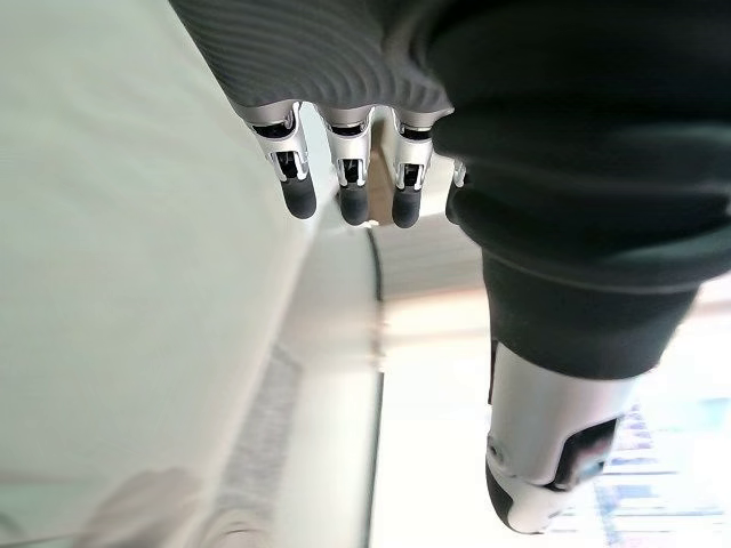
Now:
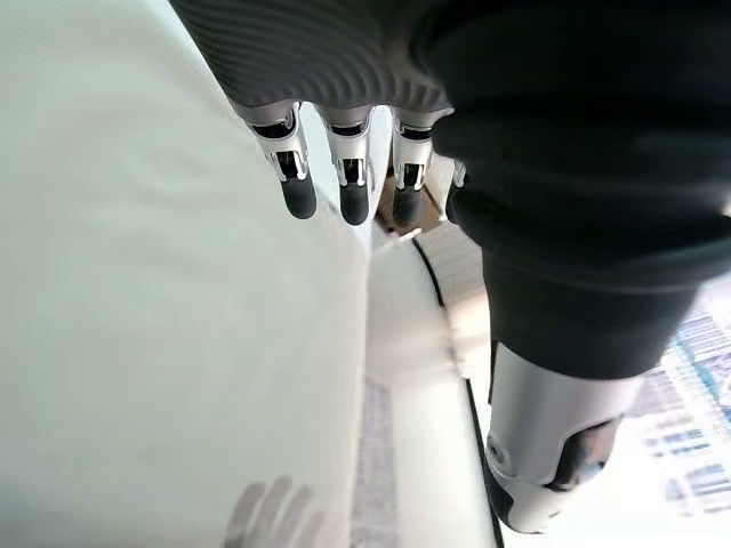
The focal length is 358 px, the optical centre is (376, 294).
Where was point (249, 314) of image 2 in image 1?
[151, 262]
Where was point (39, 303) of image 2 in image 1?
out of view
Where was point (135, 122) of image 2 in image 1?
[71, 25]
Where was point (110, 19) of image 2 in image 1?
out of view
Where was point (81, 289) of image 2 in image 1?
out of view
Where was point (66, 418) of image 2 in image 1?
out of view
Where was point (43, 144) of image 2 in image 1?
out of view
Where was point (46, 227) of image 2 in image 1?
out of view
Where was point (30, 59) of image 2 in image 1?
out of view
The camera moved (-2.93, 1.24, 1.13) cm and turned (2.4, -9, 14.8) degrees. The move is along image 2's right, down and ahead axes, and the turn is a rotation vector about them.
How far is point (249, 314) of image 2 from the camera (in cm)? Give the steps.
In image 1: (151, 262)
Lens distortion: small
Without the rotation = (151, 262) rotated by (-2.4, 9, -14.8) degrees = (224, 326)
Shift in x = 224 − 249 = -25 px
Pixels from centre = 224 − 376 = -152 px
Depth = (focal length × move right − pixels from centre × move ahead) ÷ shift = (358 × (-2.93) − (-152) × 1.13) ÷ (-25) = (-1048.94 − (-171.76)) ÷ (-25) = -877.18 ÷ (-25) = 35.1 cm
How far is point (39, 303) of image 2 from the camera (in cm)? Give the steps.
In image 1: out of view, so can't triangulate
Estimated depth ≈ 23.2 cm
